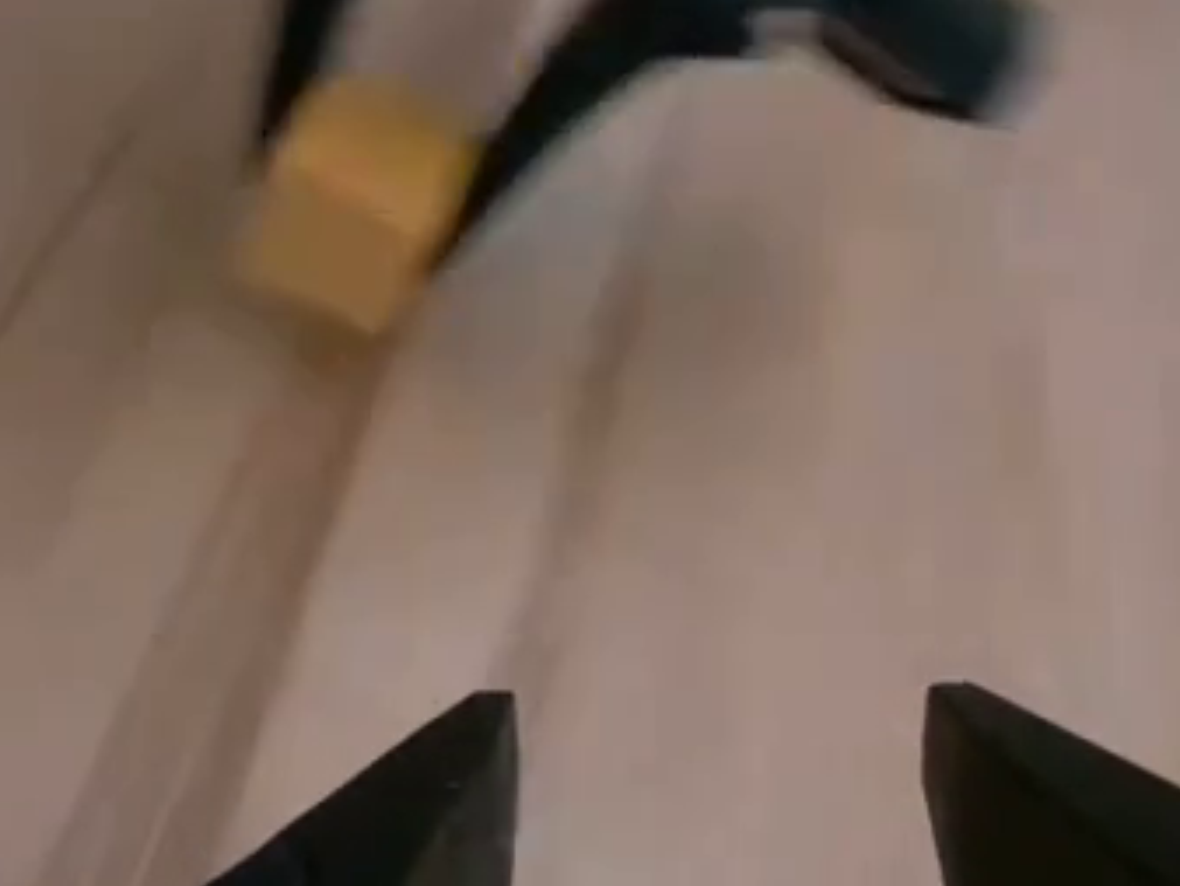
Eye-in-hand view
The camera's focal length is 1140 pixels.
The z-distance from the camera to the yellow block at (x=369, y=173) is 20 cm.
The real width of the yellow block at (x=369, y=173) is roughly 3 cm.
